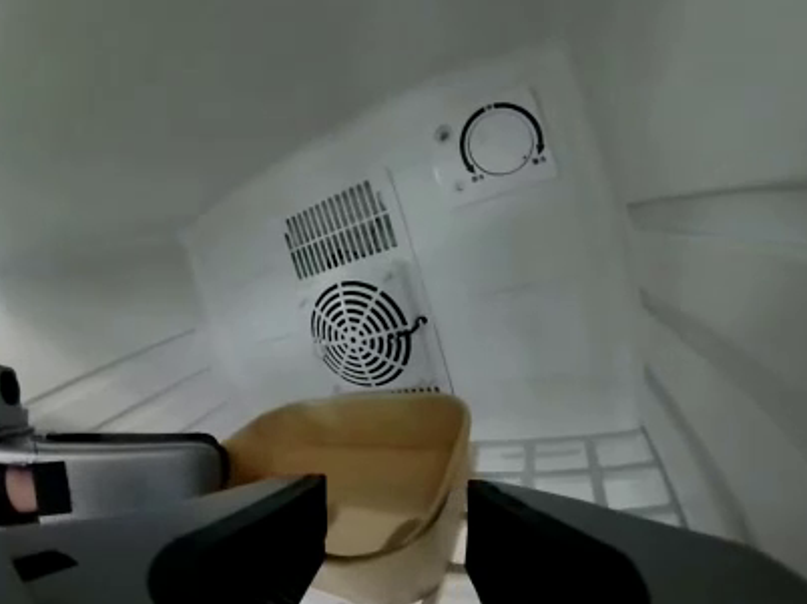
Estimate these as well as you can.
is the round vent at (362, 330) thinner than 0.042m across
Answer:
Nope.
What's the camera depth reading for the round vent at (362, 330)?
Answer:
0.202m.
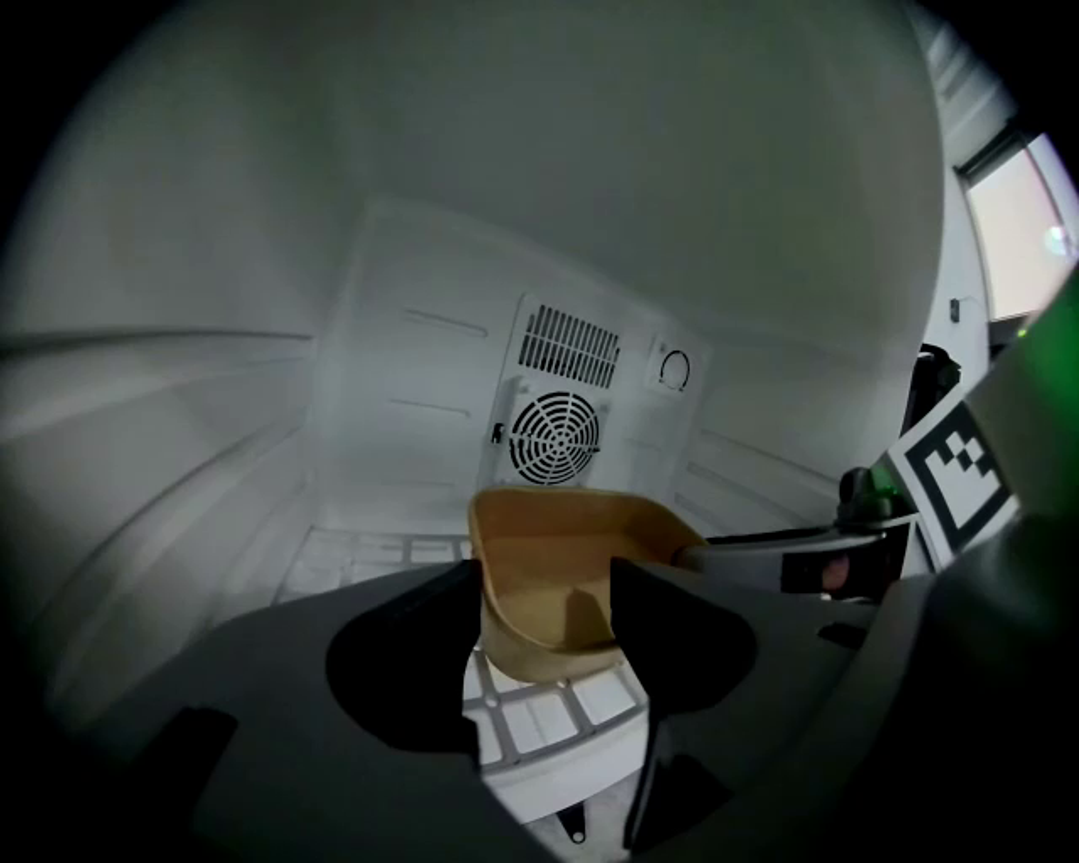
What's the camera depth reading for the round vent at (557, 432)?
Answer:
0.196m.
